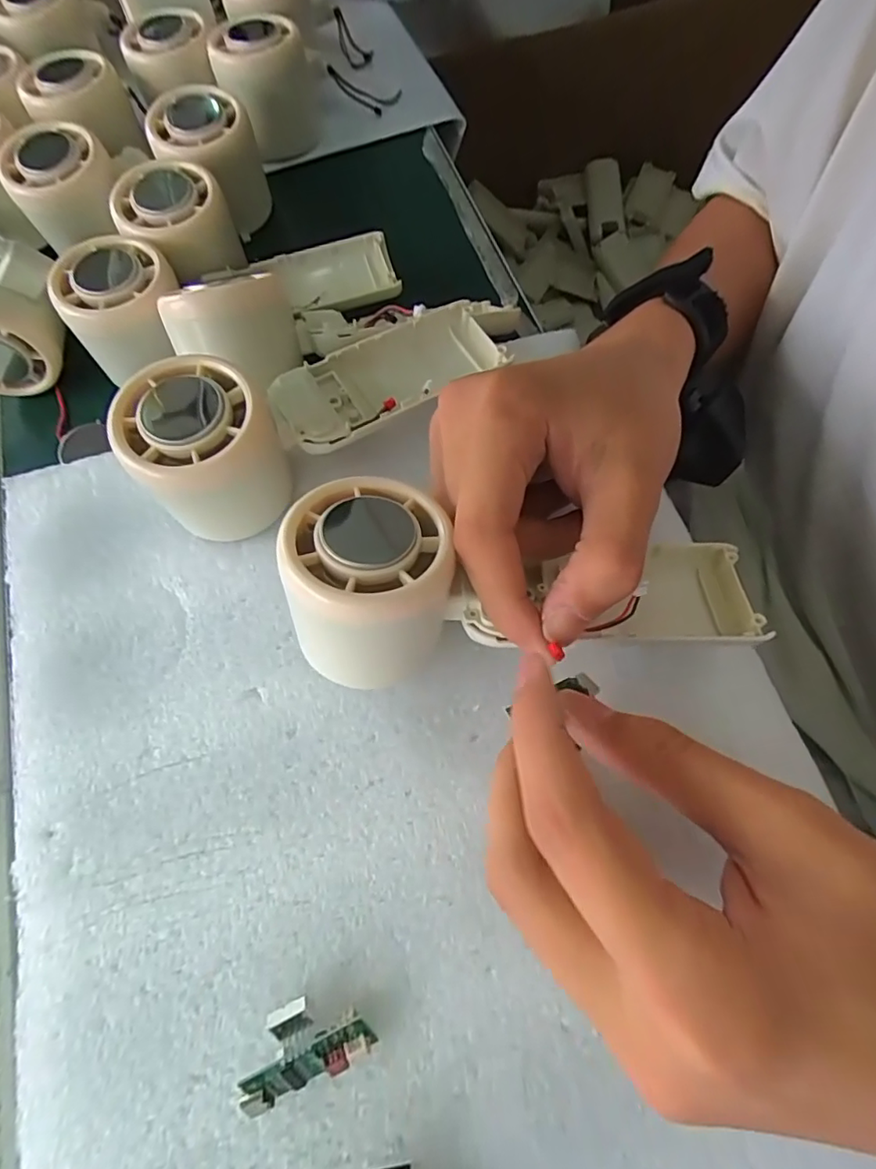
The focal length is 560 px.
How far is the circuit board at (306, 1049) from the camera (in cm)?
16.4
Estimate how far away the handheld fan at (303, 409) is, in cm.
24.8
